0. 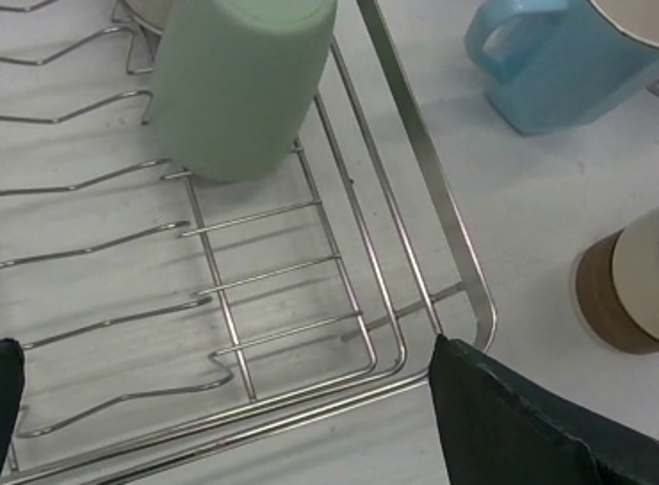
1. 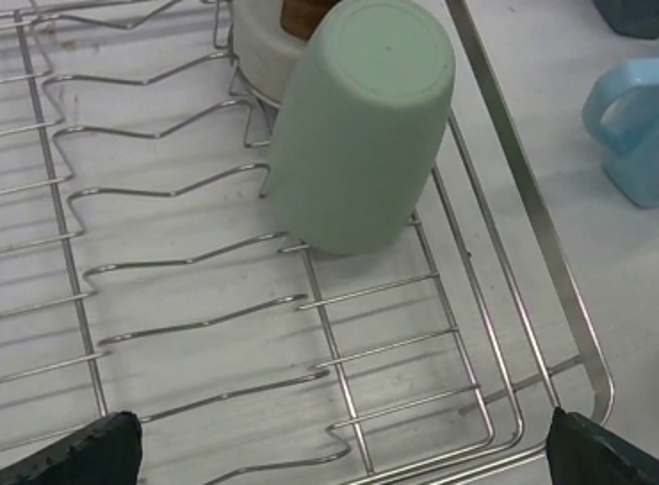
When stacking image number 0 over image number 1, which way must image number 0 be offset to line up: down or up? Down
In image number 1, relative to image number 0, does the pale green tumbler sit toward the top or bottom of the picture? Bottom
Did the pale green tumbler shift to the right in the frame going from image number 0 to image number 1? Yes
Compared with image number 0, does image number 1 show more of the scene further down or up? Up
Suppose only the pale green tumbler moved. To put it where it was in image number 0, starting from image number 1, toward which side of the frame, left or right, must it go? Left
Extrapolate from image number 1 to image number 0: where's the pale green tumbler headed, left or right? Left
